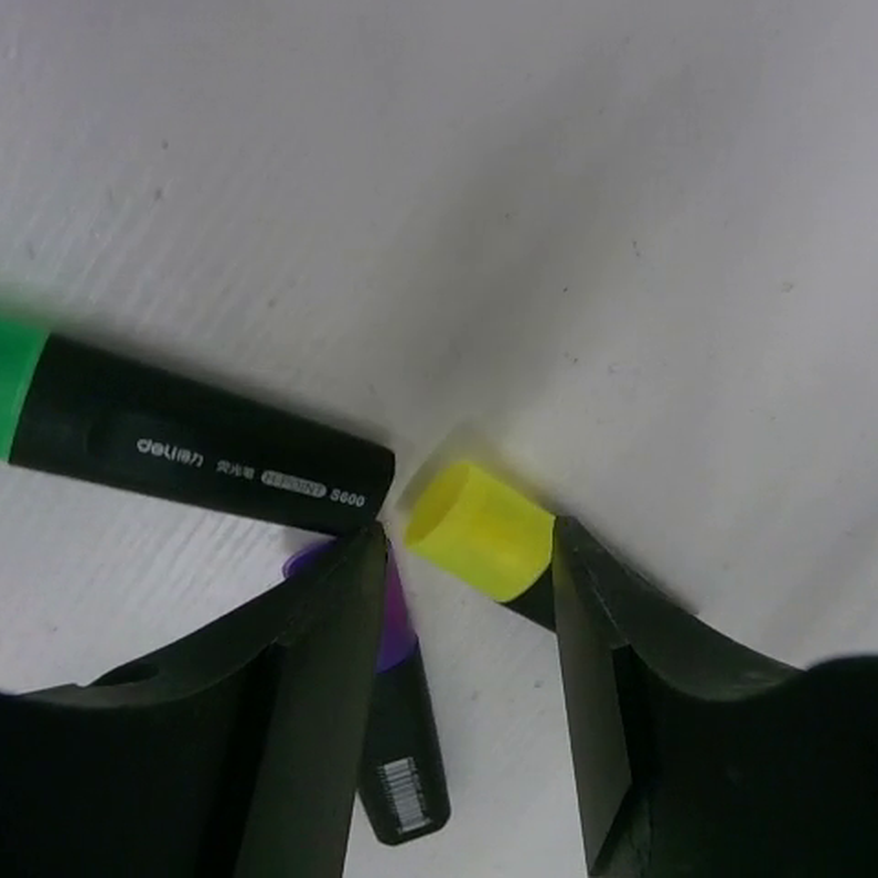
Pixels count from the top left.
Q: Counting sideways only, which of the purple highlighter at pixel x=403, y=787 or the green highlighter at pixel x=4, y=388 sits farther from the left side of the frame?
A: the purple highlighter
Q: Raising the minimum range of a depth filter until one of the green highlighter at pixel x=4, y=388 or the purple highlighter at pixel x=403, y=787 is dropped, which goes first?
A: the green highlighter
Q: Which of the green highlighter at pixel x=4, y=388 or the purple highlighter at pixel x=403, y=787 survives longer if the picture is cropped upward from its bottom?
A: the green highlighter
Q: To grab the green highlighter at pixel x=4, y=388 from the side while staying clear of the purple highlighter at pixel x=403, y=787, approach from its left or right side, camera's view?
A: left
